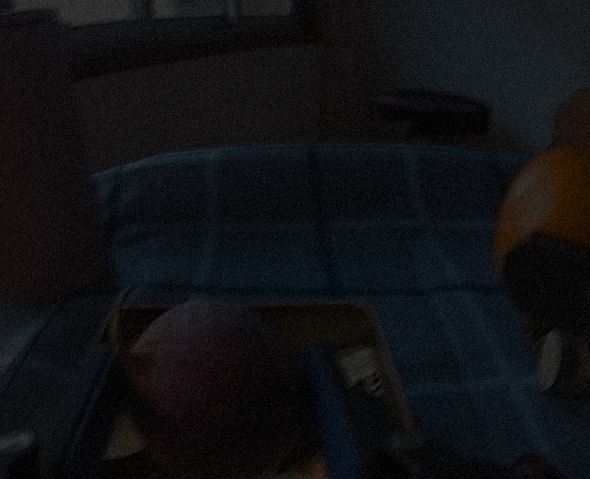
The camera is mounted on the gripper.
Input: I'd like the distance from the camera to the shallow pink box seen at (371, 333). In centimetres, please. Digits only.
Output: 24.6
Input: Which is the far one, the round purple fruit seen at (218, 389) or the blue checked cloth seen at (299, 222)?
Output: blue checked cloth
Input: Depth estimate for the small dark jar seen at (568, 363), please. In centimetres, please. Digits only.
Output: 22.6
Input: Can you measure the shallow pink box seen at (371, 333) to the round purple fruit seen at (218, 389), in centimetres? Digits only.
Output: 16.2
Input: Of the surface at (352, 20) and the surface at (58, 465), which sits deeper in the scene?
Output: surface at (352, 20)
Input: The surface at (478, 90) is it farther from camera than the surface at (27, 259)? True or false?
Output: True.
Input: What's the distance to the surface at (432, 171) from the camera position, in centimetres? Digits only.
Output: 46.5
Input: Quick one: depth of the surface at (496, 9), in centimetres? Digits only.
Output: 210.8
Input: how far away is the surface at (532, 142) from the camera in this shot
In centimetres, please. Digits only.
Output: 234.0
